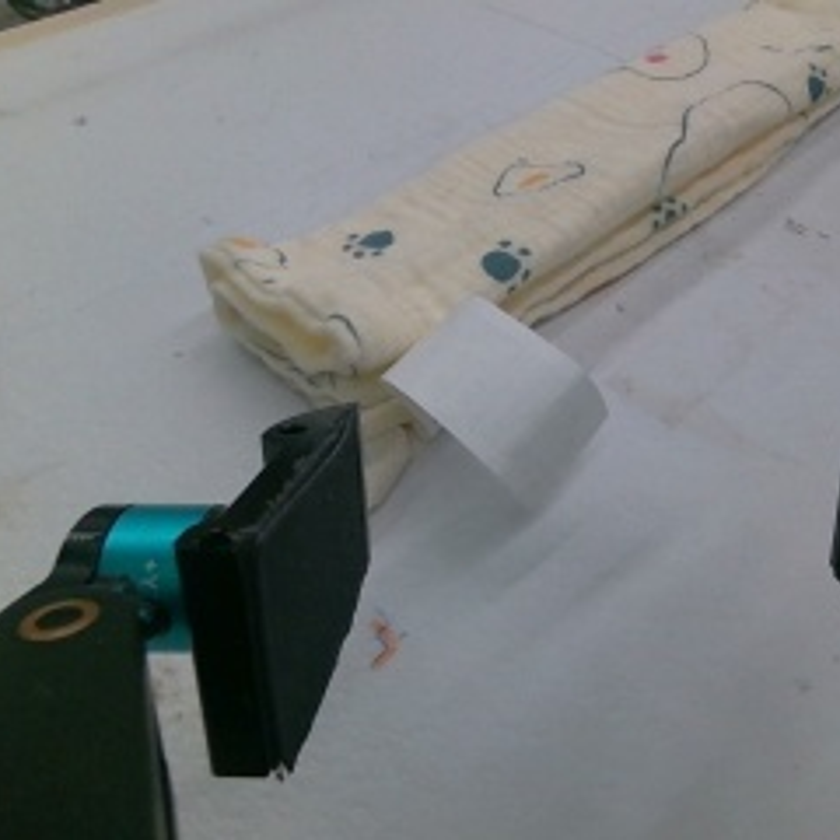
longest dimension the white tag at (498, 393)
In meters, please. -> 0.042 m
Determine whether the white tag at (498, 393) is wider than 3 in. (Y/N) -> N
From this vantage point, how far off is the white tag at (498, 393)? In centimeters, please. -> 16.3 cm
